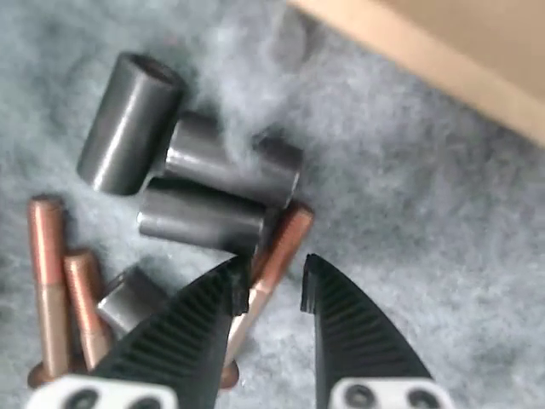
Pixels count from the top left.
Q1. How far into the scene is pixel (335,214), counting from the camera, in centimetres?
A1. 12.2 centimetres

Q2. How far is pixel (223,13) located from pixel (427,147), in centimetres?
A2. 7.0 centimetres

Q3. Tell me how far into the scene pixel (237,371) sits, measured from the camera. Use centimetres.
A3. 15.0 centimetres

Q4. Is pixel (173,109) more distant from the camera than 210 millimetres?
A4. No

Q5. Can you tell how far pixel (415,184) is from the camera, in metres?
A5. 0.117 metres

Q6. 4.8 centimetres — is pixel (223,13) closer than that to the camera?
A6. No

